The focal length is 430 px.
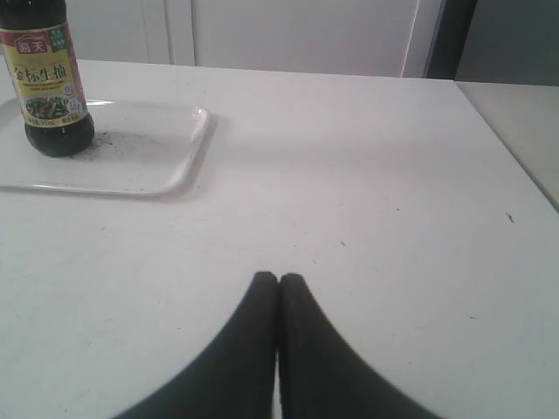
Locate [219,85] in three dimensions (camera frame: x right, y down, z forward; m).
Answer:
(-0.087, -0.156, 0.643)

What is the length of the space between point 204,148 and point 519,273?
33.3cm

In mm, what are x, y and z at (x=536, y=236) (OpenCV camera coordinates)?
(233, 41, 392)

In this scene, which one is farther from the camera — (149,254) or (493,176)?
(493,176)

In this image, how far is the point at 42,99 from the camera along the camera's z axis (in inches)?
16.65

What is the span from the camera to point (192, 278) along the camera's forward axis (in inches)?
13.12

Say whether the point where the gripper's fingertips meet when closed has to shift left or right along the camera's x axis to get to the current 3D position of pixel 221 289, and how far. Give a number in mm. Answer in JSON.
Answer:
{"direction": "left", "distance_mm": 42}

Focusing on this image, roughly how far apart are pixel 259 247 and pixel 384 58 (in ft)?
2.897

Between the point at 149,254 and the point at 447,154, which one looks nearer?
the point at 149,254

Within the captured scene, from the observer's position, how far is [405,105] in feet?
2.010

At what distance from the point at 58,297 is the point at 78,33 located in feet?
3.178

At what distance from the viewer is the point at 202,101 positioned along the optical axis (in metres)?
0.595

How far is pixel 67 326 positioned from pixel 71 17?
1.001m

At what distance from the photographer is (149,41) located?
1.092m

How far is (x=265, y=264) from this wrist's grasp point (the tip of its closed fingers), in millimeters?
230

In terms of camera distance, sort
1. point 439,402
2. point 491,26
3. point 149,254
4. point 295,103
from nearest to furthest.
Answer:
point 439,402
point 149,254
point 295,103
point 491,26

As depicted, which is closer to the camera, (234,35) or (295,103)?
(295,103)

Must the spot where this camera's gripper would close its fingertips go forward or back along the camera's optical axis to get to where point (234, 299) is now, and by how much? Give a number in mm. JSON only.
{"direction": "forward", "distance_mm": 197}

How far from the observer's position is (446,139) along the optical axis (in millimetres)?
535

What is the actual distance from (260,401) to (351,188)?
38.8 centimetres

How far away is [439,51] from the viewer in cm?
106.5

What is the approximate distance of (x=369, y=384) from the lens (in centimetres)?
6.9

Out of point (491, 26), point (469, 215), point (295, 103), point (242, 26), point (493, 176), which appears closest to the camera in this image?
point (469, 215)

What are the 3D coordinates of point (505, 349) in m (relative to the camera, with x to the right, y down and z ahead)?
(0.153, 0.107, 0.294)

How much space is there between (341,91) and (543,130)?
10.85 inches

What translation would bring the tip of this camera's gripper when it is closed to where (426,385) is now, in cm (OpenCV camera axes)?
(9.3, 8.9, 15.0)

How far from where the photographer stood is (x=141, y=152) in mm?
478
